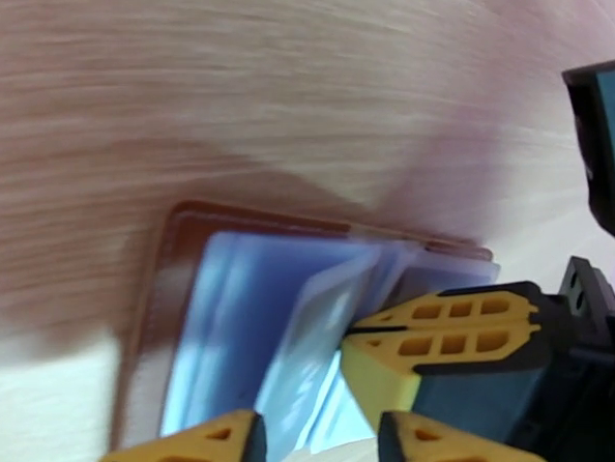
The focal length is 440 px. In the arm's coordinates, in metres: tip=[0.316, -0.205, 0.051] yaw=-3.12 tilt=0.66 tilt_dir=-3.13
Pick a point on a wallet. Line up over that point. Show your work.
Wallet: at (252, 295)
Where the gripper would land: (244, 343)
Offset right in the image ≈ 0.005 m
Offset up in the image ≈ 0.014 m
Image right, in the arm's axes = (cos(yaw), sin(yaw)) = (cos(-3.12), sin(-3.12)) = (-1.000, -0.022)
Image up, in the arm's axes = (-sin(yaw), cos(yaw)) = (0.022, -1.000)
Move = offset right · image right + offset up · image up = 0.005 · (-1.000, -0.022) + 0.014 · (0.022, -1.000) = (-0.005, -0.014) m
New position = tip + move = (0.316, -0.205) + (-0.005, -0.014) = (0.311, -0.219) m
Length of the move = √((-0.005)² + (-0.014)²) = 0.015 m
Lined up to begin with (within 0.02 m)? 0.015 < 0.02, so yes
